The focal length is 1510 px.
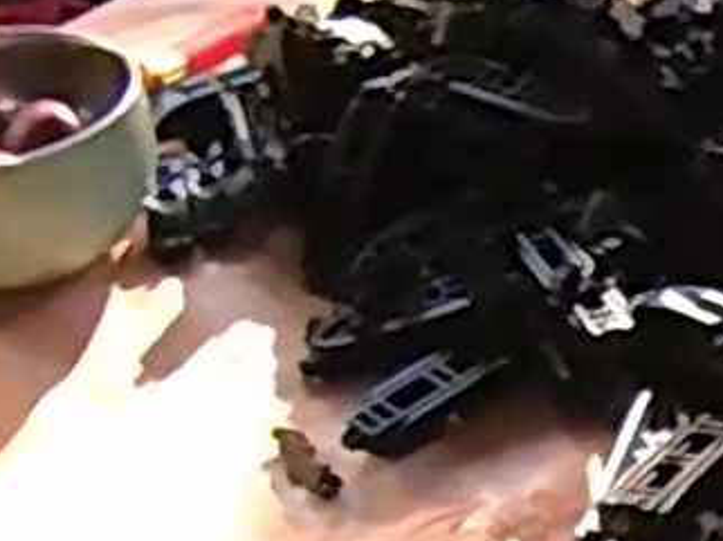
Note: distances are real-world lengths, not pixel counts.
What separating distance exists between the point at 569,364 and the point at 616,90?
12.2 centimetres

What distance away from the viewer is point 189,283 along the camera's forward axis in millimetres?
578

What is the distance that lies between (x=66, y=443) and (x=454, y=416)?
0.131 meters

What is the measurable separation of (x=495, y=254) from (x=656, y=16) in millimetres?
136

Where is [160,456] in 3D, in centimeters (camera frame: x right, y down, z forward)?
(-6.6, 6.1, 49.2)

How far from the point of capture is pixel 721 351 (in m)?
0.488

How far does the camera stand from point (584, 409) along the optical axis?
1.620 ft

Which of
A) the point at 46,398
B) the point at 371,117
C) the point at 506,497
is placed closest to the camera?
the point at 506,497

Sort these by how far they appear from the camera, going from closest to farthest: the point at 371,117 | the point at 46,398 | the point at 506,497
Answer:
the point at 506,497, the point at 46,398, the point at 371,117

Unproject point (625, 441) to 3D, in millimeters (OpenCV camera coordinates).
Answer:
(82, 53, 471)

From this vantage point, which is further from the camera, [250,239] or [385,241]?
[250,239]

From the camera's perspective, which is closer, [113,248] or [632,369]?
[632,369]

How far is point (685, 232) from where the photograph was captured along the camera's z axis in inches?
21.36

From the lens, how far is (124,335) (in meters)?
0.552

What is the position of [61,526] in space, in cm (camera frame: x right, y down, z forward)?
(-9.4, 8.0, 46.8)

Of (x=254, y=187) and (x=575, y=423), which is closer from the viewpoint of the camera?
(x=575, y=423)

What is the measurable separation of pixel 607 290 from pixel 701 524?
3.80 inches

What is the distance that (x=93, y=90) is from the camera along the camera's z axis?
0.586 metres

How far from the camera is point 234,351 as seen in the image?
1.750ft

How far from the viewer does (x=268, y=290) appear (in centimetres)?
58.4

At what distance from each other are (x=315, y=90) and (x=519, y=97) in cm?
8.1

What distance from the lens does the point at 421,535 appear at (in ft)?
1.513

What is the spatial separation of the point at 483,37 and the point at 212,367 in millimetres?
169
